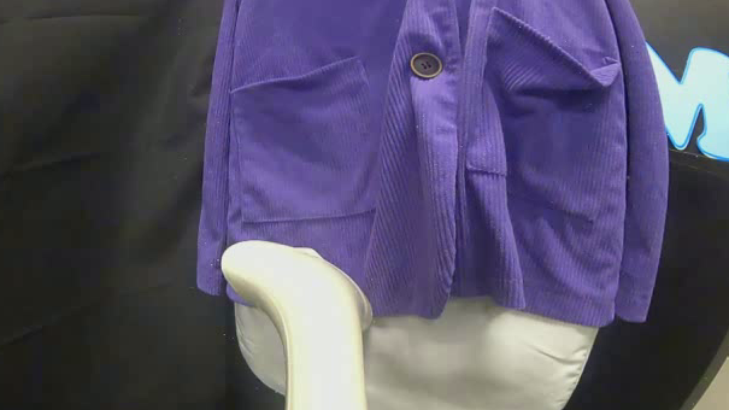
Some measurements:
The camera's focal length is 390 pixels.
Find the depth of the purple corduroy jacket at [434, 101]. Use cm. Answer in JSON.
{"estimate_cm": 25.1}
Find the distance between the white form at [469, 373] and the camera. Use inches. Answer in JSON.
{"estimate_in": 10.7}
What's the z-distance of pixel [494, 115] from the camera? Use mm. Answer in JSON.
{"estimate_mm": 245}
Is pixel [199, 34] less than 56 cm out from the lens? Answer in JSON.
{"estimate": false}
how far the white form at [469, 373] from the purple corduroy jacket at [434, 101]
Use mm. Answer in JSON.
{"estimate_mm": 228}
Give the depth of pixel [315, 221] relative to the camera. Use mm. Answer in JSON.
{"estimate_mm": 304}
